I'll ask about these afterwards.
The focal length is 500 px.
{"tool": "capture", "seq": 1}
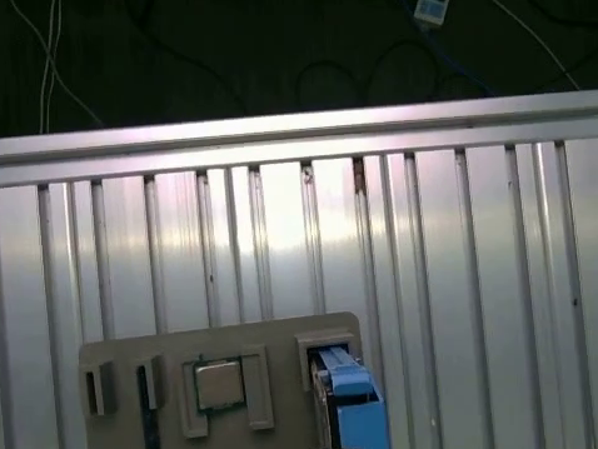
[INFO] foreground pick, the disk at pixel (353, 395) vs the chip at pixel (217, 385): The disk
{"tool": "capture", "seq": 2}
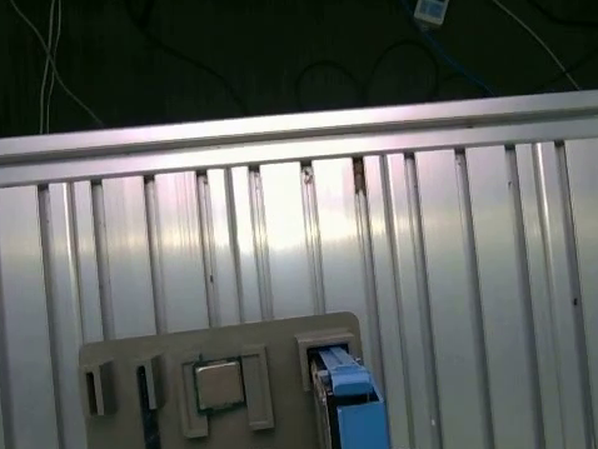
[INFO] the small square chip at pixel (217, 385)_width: 3.2 cm
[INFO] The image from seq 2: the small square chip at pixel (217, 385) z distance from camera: 35.5 cm
